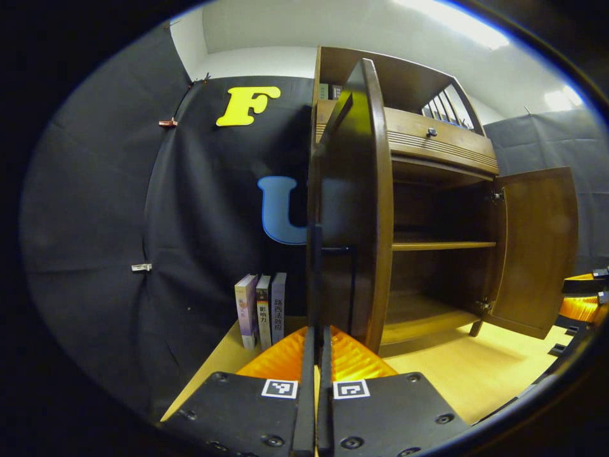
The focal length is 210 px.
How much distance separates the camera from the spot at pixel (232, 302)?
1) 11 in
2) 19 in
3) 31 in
3
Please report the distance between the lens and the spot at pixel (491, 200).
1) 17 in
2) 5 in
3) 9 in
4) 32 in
1
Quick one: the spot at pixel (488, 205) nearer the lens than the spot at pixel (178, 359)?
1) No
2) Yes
2
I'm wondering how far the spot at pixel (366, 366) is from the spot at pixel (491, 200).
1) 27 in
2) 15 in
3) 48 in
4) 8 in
1
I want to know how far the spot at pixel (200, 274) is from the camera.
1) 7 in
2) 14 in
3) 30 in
3
